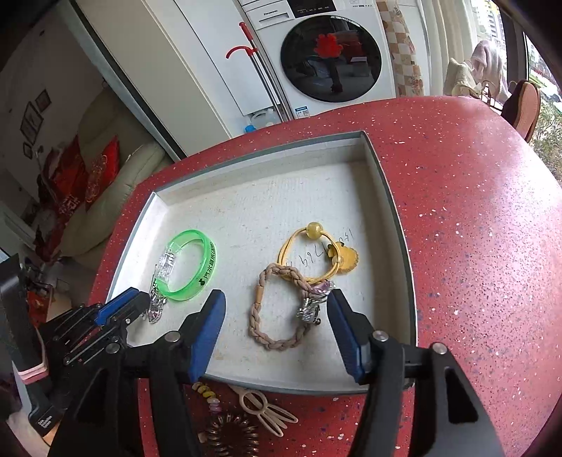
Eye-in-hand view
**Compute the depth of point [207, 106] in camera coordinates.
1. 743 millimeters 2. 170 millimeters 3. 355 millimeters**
1

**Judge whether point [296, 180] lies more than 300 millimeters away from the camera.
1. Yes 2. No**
2

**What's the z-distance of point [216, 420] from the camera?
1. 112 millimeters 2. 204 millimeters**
1

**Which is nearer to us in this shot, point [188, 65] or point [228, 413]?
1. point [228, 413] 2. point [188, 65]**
1

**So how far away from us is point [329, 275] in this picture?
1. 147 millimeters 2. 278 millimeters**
1

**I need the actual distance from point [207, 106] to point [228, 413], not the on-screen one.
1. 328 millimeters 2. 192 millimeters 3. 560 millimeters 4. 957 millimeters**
4

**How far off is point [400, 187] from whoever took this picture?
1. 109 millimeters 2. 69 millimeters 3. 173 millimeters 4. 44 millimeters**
3

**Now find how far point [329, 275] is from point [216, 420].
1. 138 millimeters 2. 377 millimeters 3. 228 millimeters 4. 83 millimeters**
1

